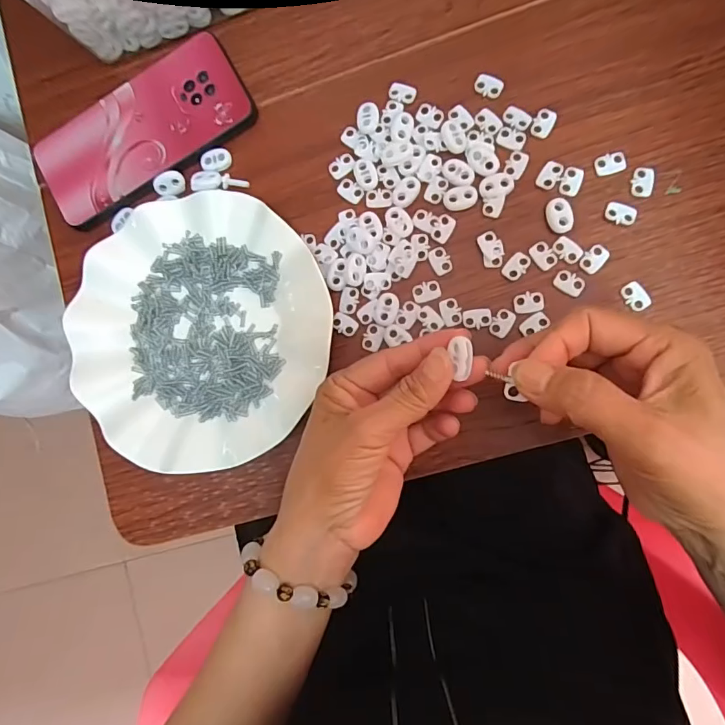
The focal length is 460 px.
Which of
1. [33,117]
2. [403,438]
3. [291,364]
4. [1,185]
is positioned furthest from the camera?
[1,185]

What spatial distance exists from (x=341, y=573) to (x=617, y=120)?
1.094 ft

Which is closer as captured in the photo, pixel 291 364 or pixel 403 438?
pixel 403 438

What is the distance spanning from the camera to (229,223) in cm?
32.3

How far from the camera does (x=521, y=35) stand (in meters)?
0.318

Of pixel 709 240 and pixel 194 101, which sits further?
pixel 194 101

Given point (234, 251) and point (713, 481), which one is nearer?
point (713, 481)

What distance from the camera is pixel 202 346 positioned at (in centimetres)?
33.2

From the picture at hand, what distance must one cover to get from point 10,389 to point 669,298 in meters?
0.782

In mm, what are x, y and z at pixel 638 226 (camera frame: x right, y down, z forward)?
(180, -89, 302)

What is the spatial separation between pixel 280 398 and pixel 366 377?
0.272 ft

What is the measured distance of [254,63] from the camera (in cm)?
34.6

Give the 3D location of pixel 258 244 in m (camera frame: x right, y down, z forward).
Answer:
(-0.072, -0.082, 0.322)

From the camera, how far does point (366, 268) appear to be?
32.2 centimetres

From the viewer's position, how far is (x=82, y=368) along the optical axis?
1.076 feet

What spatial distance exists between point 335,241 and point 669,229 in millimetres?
220

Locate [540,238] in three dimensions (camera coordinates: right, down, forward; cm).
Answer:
(11.9, -8.2, 30.9)

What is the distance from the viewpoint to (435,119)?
323 mm

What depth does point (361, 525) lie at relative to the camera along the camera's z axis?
0.806 ft

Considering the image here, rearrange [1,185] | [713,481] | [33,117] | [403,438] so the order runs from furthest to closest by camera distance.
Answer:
[1,185]
[33,117]
[403,438]
[713,481]

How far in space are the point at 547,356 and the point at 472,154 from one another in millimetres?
168

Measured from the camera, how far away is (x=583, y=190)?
1.008ft

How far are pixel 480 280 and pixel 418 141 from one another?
10.6 cm
